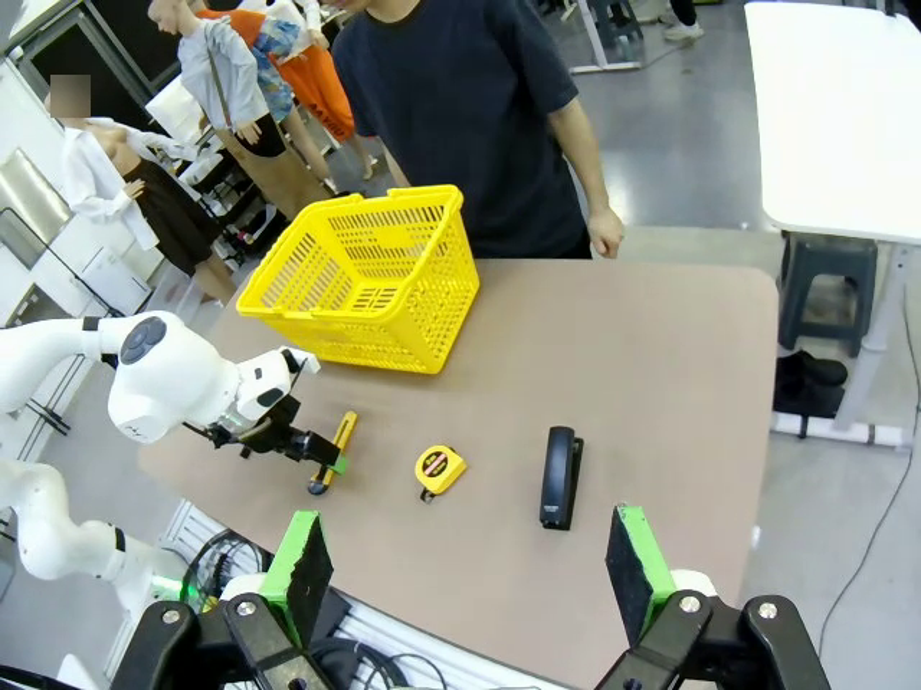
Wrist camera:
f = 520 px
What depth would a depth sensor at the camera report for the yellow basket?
~1002 millimeters
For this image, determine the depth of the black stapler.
~574 millimeters
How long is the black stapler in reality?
~120 millimeters
